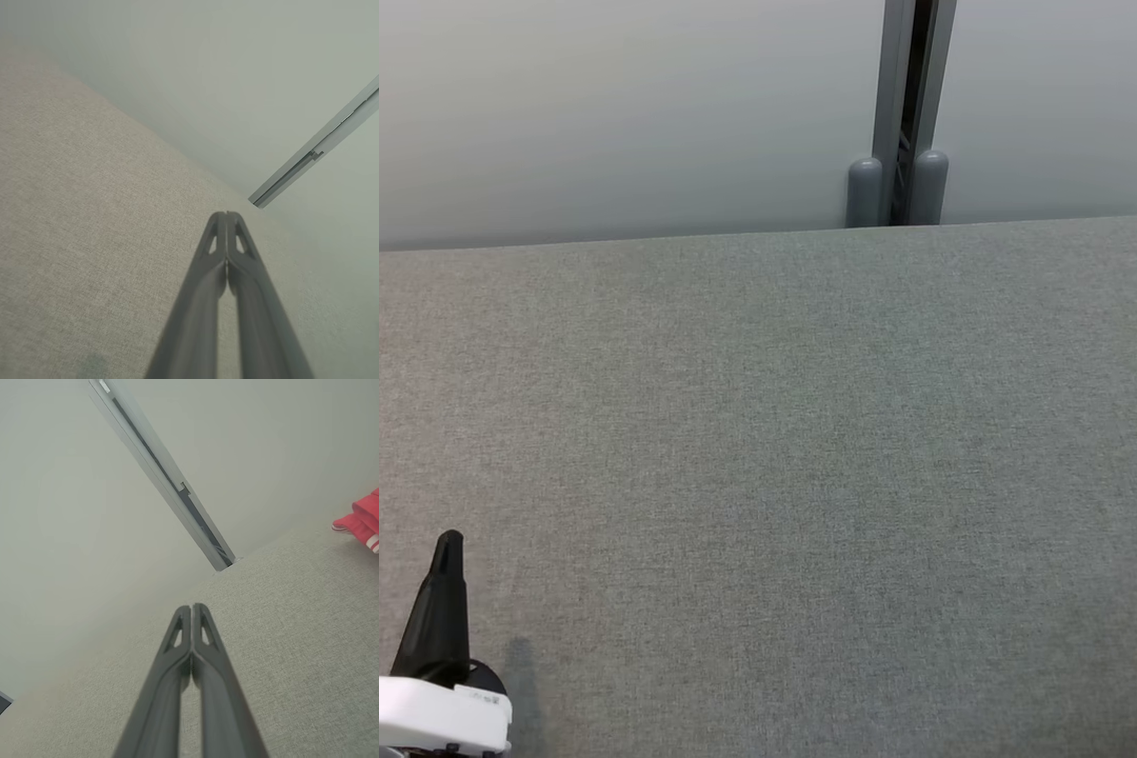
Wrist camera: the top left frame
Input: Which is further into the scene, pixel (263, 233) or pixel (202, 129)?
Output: Pixel (202, 129)
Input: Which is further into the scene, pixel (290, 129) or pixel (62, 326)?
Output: Pixel (290, 129)
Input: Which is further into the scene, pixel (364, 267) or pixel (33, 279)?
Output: Pixel (364, 267)
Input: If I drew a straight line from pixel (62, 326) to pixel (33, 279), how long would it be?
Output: 1.4 inches
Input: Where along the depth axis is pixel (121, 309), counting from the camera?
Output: 7.4 inches
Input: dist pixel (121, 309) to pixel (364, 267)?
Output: 40.9 inches
